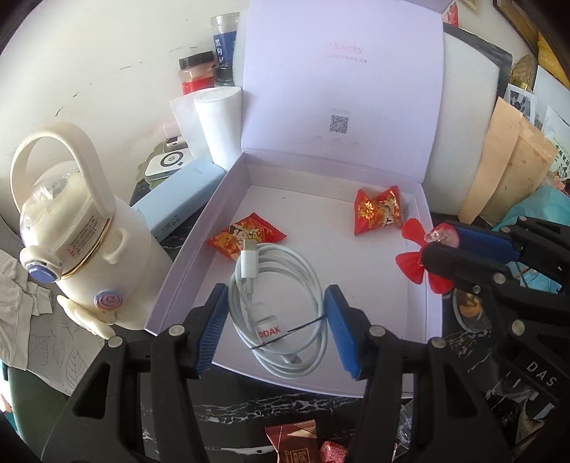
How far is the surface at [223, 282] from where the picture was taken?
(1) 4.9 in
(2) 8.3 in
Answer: (2)
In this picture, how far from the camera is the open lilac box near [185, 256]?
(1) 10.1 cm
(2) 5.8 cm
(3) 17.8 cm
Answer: (3)
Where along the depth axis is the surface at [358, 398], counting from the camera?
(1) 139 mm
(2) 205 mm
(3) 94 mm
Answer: (1)
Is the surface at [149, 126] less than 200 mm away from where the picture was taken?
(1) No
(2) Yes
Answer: (1)
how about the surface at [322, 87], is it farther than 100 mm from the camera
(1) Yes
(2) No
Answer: (1)
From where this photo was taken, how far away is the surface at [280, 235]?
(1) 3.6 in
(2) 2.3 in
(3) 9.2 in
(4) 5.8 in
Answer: (3)
